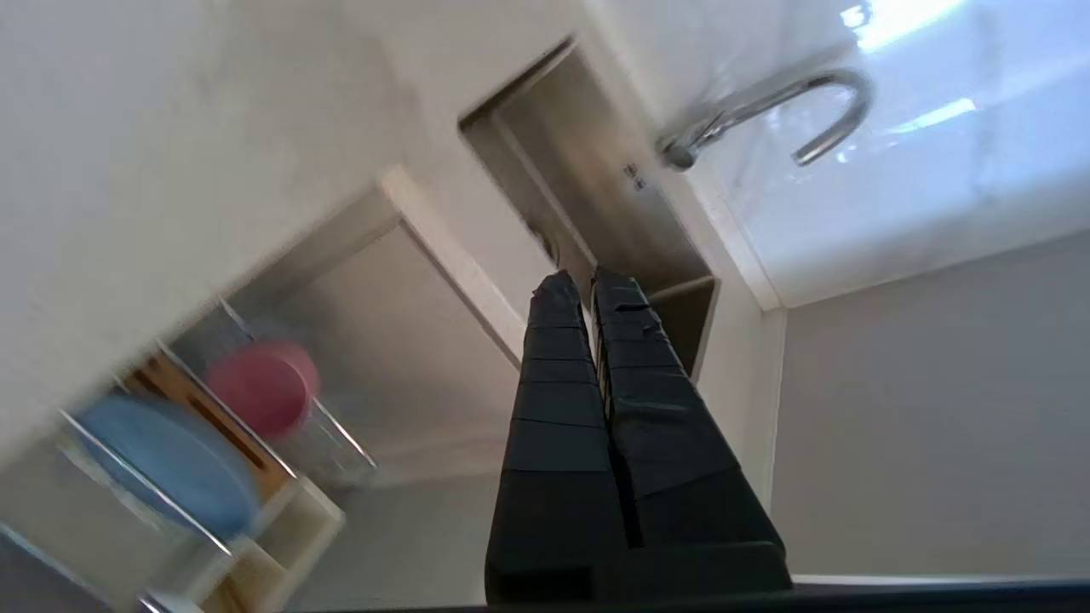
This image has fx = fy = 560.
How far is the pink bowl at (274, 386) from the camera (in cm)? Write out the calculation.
True span ~ 10.0 cm
Edges: (239, 351), (304, 416)
Span in pixels = sqrt((304 - 239)**2 + (416 - 351)**2) = 92 px
Depth = focal length * true span / span in pixels = 560 * 10.0 / 92 = 60.9 cm
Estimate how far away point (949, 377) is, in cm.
76.5
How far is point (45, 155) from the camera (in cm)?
31.1
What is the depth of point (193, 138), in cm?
37.6
